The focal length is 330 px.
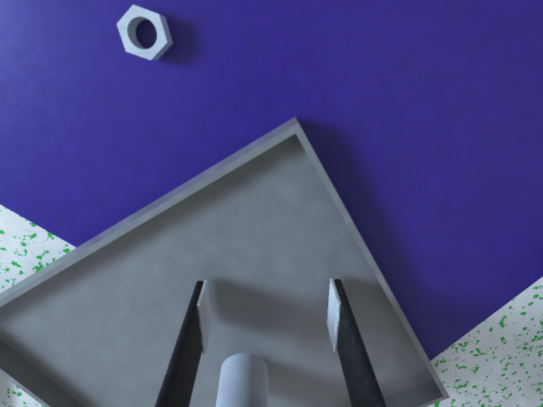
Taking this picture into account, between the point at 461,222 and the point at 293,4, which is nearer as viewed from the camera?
the point at 293,4

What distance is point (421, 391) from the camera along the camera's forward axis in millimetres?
161

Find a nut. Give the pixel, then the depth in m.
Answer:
(131, 37), 0.098 m

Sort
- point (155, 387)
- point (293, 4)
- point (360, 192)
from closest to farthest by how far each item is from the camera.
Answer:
point (293, 4) → point (360, 192) → point (155, 387)

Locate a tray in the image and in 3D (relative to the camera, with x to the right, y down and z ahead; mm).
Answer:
(254, 286), at (-7, 35, 137)

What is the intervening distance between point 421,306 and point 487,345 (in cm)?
4.4

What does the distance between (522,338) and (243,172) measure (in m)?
0.156

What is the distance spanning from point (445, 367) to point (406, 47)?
0.151 meters

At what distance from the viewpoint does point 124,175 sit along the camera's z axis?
0.120m

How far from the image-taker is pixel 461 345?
158mm

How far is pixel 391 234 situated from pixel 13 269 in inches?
6.12

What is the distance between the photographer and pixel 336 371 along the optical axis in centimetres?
15.9

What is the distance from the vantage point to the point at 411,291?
14.4 cm

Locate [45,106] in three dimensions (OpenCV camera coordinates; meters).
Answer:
(-0.076, -0.033, 0.110)

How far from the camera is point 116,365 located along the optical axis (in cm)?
15.4

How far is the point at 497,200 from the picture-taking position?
5.02 inches

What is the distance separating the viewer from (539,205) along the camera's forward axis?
0.129 m

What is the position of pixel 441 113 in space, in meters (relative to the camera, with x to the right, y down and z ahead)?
(0.059, -0.031, 0.114)

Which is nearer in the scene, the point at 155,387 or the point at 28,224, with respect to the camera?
the point at 28,224
